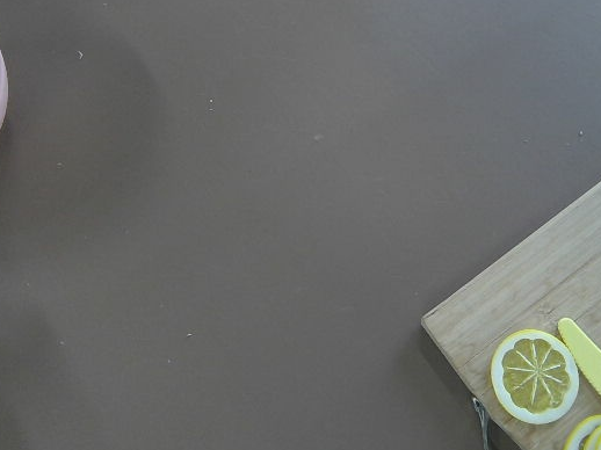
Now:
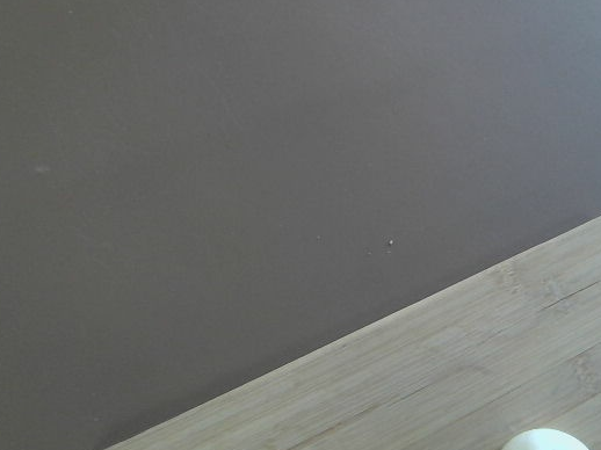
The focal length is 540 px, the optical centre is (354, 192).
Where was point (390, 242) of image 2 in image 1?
[581, 132]
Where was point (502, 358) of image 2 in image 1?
out of view
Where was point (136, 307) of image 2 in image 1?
[417, 215]
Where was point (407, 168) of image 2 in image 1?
[577, 76]
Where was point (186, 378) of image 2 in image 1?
[468, 254]
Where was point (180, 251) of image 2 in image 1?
[433, 171]
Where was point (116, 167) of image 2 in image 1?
[369, 123]
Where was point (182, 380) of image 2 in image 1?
[466, 256]
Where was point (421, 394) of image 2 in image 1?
out of view
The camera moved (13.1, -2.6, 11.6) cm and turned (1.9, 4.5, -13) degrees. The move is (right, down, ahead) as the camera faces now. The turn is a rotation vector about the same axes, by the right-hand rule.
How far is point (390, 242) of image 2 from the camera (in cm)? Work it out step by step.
Same point in image 1: (581, 132)
Lens distortion: small
Without the rotation = (581, 132) rotated by (-1.9, -4.5, 13) degrees = (538, 198)
Parallax in x = 538 - 390 = 148 px
Pixels from centre = 538 - 354 = 184 px
Depth = (focal length * move right - pixels from centre * move ahead) / parallax = (540 * 13.1 - 184 * 11.6) / 148 = (7074 - 2134.4) / 148 = 4939.6 / 148 = 33.4 cm
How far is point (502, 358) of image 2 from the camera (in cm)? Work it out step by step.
Same point in image 1: out of view, so can't triangulate
Depth by eye ≈ 30.4 cm
